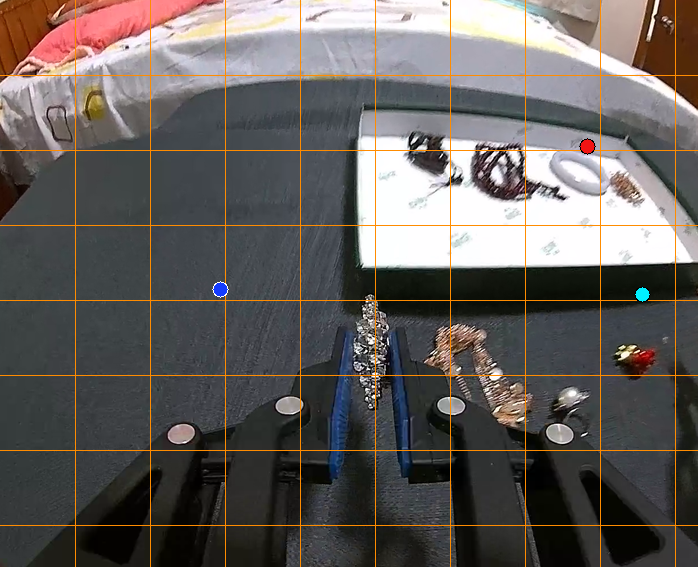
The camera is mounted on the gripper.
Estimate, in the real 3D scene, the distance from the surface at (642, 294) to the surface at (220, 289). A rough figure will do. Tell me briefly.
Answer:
About 30 centimetres.
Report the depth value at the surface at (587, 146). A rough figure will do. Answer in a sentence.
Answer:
It's roughly 31 centimetres from the lens.
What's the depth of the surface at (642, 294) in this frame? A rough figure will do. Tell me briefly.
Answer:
Around 20 centimetres.
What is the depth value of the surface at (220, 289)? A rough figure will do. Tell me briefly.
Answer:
21 centimetres from the camera.
